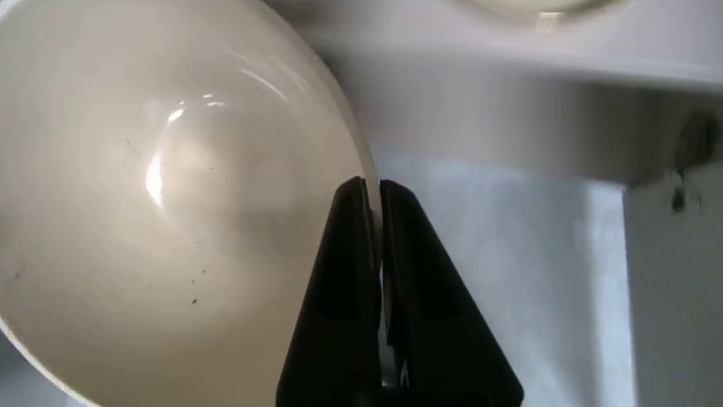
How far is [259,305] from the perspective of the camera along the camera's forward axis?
17.3cm

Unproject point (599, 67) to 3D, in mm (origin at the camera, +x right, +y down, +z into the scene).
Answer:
(162, -93, 283)

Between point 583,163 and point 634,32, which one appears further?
point 583,163

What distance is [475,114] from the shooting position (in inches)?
22.10

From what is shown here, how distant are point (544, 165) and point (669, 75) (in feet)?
0.911

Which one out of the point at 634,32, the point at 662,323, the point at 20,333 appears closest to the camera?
the point at 20,333

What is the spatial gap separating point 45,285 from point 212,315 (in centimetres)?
6.5

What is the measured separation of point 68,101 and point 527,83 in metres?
0.532

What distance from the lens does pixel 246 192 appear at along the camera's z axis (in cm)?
17.6

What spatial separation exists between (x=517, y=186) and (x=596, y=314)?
220 mm

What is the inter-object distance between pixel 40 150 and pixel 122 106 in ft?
0.114

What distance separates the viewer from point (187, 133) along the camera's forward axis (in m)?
0.174

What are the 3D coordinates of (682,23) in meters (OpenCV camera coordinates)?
(0.213, -0.120, 0.279)

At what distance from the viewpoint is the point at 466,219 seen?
653 mm

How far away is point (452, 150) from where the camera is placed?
0.567 m

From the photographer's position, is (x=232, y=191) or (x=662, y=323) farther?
(x=662, y=323)

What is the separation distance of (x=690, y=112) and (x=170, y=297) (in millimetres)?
491

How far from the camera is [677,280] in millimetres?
423

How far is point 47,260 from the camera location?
156mm

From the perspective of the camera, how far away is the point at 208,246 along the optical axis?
0.182 meters

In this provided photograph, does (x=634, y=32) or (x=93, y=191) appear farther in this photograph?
(x=634, y=32)

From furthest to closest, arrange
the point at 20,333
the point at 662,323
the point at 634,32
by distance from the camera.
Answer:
the point at 662,323 → the point at 634,32 → the point at 20,333

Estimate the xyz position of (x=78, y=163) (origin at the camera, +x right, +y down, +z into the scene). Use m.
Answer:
(-0.118, -0.016, 0.164)
